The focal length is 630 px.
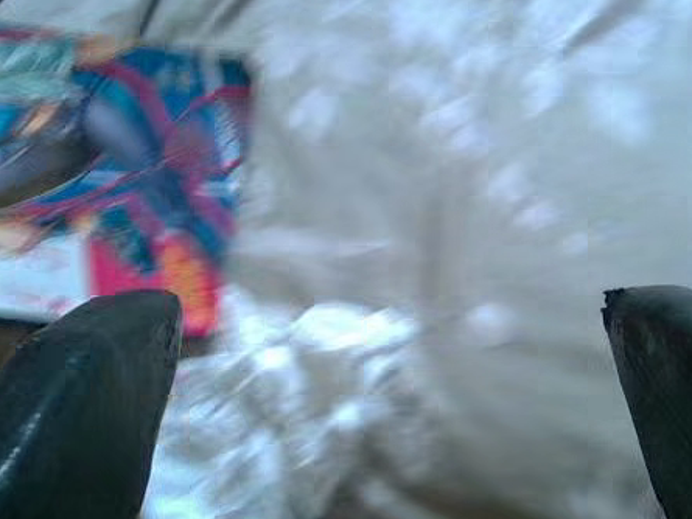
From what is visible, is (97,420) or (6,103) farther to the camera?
(6,103)

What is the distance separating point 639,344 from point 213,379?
0.242 m

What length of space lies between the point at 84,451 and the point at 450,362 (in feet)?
0.813

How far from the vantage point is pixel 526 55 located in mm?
364

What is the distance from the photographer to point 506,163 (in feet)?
1.111

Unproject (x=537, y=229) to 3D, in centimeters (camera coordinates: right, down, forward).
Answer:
(10.1, -1.6, 32.4)

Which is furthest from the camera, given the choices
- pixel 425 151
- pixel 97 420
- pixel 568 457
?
pixel 425 151

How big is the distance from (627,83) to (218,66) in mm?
235

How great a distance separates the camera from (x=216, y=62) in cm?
34.8

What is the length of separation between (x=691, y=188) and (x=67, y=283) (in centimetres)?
32.4

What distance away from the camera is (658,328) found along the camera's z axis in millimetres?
81

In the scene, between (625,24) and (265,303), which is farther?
(625,24)

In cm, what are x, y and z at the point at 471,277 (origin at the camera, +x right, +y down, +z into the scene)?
(6.4, 1.0, 31.6)

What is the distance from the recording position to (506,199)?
13.03 inches

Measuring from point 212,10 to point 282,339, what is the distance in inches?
8.35

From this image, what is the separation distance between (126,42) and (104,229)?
0.367 feet

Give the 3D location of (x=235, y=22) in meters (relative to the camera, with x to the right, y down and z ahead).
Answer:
(-0.066, -0.142, 0.380)

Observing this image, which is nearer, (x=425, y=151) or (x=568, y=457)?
(x=568, y=457)

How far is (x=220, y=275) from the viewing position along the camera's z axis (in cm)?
30.8

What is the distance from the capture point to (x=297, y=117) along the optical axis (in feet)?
1.153

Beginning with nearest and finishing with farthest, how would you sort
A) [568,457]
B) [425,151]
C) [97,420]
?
[97,420]
[568,457]
[425,151]

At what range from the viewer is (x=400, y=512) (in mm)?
297

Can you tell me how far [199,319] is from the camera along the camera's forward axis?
0.979 ft
